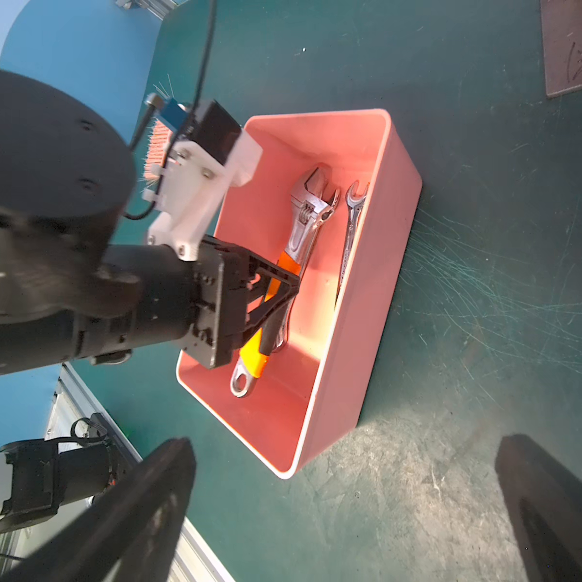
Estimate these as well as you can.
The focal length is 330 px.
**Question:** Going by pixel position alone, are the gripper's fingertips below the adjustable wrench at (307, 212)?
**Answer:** yes

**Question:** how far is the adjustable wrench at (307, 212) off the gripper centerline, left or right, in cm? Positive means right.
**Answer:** -3.0

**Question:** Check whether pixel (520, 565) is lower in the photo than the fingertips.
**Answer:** yes

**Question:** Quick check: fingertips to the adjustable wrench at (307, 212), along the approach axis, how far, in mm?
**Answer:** 258

